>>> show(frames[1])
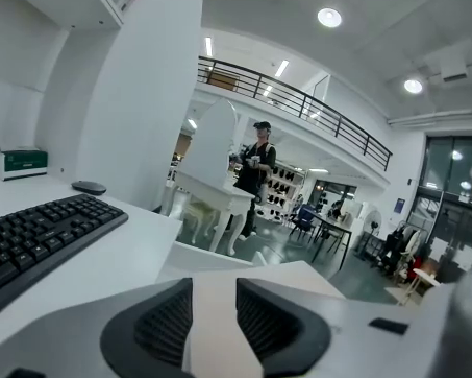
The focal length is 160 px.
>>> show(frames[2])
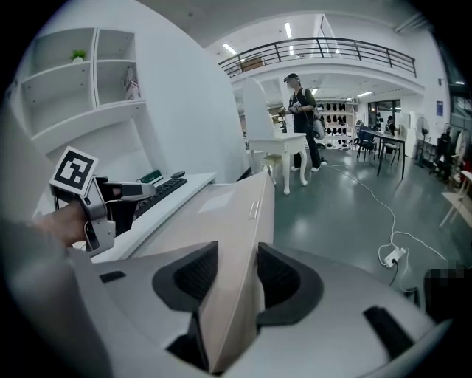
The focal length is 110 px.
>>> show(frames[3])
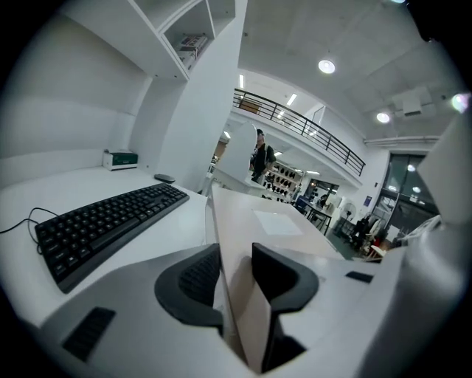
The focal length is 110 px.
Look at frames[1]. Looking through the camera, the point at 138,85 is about 56 centimetres away.
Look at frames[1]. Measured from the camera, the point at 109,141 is 50 centimetres away.
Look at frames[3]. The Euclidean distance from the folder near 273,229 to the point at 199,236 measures 20 centimetres.
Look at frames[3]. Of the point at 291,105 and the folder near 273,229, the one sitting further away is the point at 291,105.
